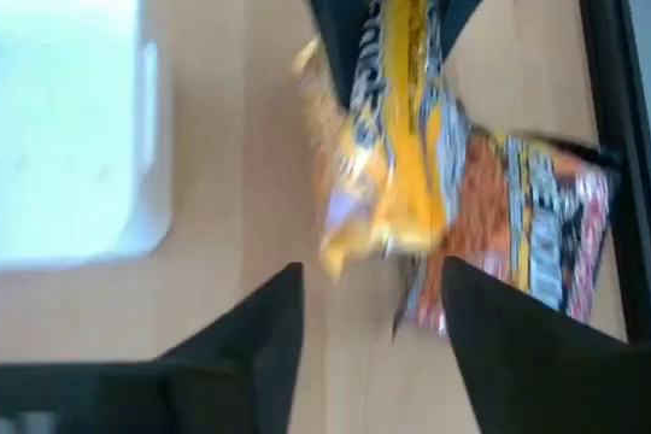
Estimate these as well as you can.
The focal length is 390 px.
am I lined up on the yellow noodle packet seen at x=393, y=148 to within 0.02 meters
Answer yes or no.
no

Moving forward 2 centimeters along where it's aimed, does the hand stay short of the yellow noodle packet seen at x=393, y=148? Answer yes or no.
yes

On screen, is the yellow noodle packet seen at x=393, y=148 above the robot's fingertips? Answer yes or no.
yes

